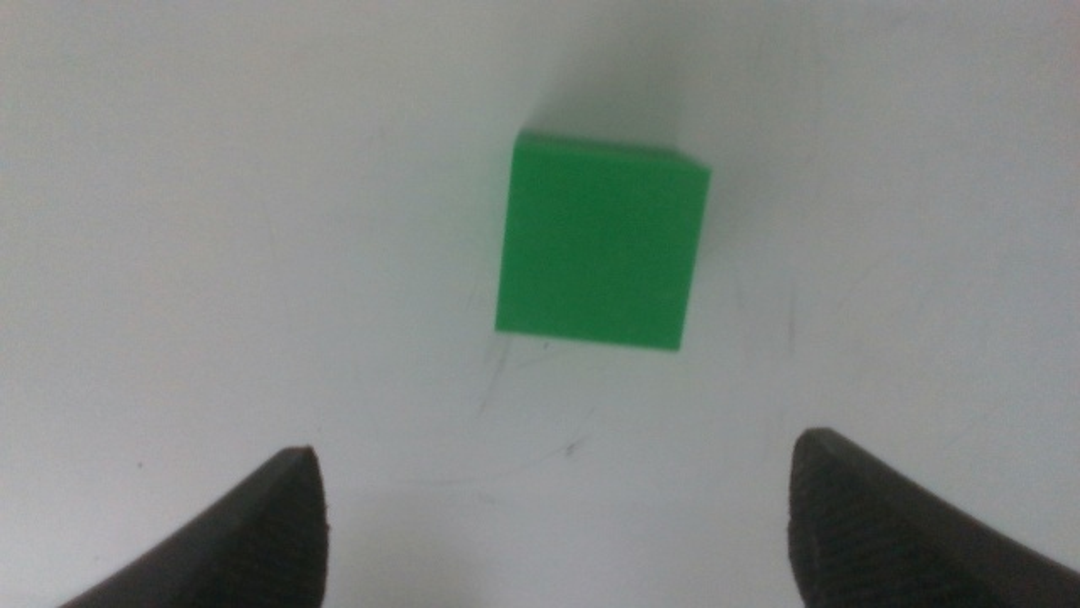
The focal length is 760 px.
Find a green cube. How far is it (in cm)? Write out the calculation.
Location: (604, 210)
Edge pixels: (505, 230), (694, 254)
Apparent size = √((694 - 505)² + (254 - 230)²) = 191 px
Physical size ≈ 5.0 cm
Distance = focal length × physical size / apparent size = 760 × 5.0 / 191 = 19.9 cm
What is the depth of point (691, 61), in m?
0.227
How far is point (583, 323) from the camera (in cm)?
20.4
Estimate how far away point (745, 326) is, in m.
0.249
